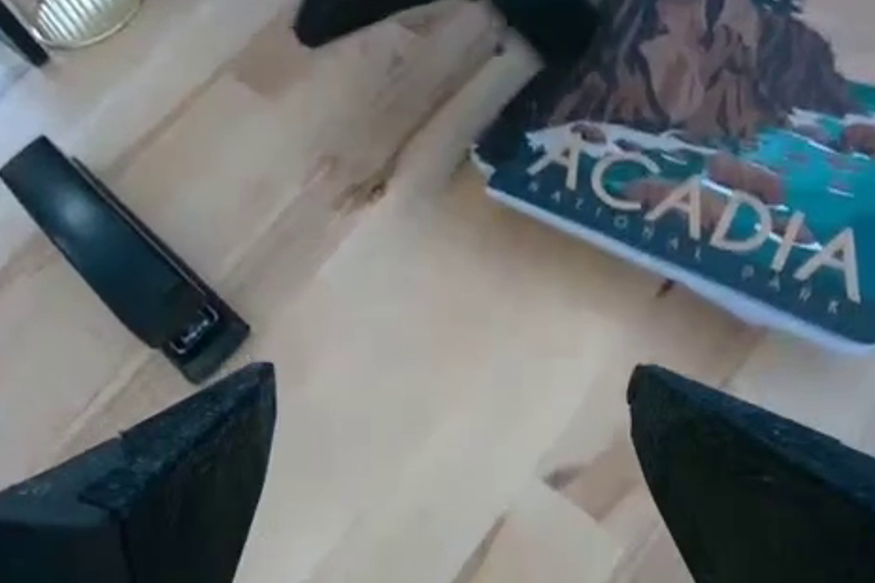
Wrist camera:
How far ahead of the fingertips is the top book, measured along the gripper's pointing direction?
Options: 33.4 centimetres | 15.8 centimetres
15.8 centimetres
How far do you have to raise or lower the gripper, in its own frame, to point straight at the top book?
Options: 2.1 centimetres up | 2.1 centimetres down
2.1 centimetres up
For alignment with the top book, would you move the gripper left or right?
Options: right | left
right
